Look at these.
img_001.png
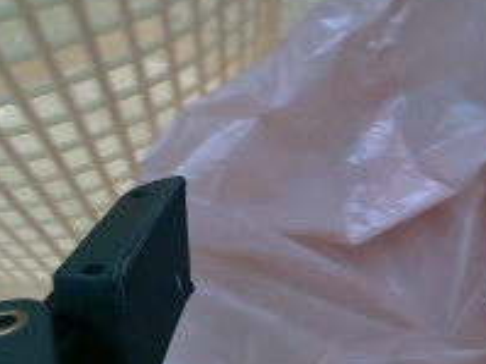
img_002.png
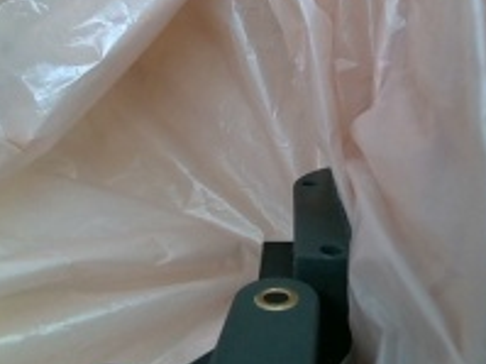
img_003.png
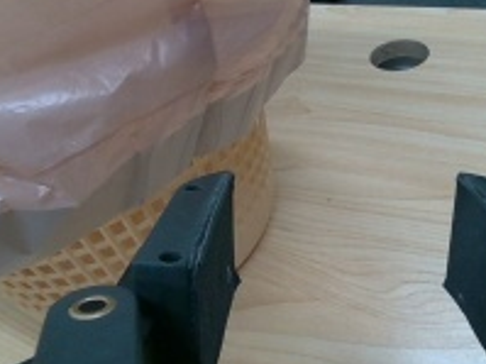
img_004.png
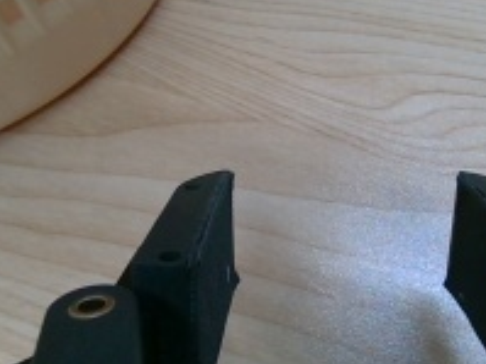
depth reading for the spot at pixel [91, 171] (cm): 15
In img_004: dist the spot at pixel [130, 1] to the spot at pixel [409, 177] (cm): 10
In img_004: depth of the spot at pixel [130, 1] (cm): 17
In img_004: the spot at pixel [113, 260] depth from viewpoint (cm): 14
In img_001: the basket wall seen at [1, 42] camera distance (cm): 14
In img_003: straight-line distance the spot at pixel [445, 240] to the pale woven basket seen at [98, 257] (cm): 18
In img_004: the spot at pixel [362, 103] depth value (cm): 15
